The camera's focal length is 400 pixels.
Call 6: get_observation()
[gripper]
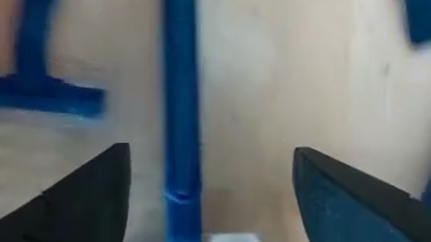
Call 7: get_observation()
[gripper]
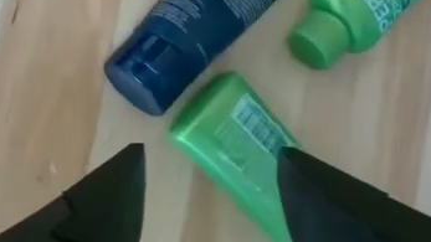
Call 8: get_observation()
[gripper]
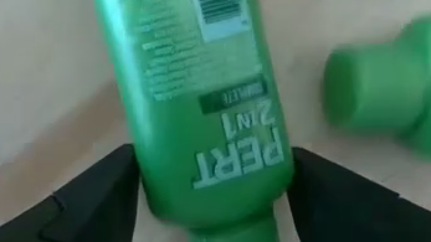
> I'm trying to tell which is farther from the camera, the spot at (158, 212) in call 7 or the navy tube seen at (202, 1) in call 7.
The spot at (158, 212) in call 7 is deeper.
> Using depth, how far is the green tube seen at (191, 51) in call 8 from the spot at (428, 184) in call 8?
About 92 millimeters.
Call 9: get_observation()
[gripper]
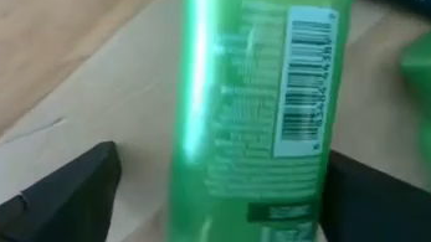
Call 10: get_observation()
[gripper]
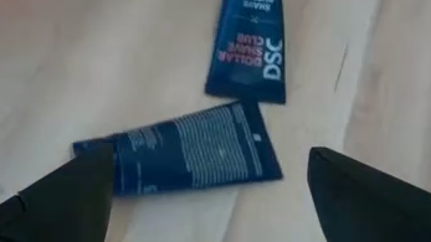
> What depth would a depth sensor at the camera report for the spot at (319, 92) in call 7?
Roughly 196 millimeters from the viewpoint.
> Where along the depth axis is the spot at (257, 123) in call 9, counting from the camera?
About 76 millimeters.
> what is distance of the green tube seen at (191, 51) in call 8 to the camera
Estimated at 82 millimeters.
